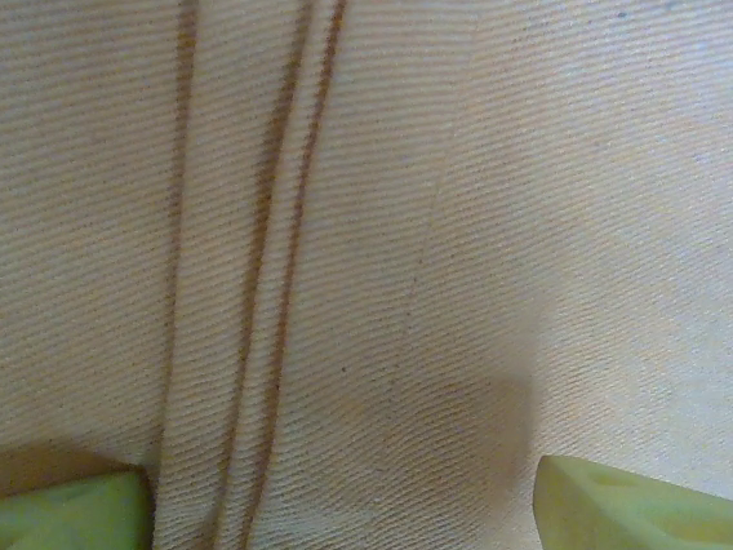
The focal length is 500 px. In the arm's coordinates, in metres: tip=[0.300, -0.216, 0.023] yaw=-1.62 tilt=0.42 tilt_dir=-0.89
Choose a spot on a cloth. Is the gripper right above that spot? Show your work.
Cloth: at (327, 257)
Where the gripper would land: (327, 474)
Error right in the picture ≈ 0.000 m
Error up in the picture ≈ 0.042 m
Picture right, in the arm's axes = (cos(yaw), sin(yaw)) = (cos(-1.62), sin(-1.62)) = (-0.049, -0.999)
Picture up, in the arm's axes = (-sin(yaw), cos(yaw)) = (0.999, -0.049)
Move = error right × picture right + error up × picture up = 0.000 × (-0.049, -0.999) + 0.042 × (0.999, -0.049) = (0.042, -0.002) m
Target = tip + move = (0.300, -0.216) + (0.042, -0.002) = (0.342, -0.218) m
Distance to move = √(0.042² + (-0.002)²) = 0.042 m
Lined up (within 0.02 m)? 0.042 ≥ 0.02, so no
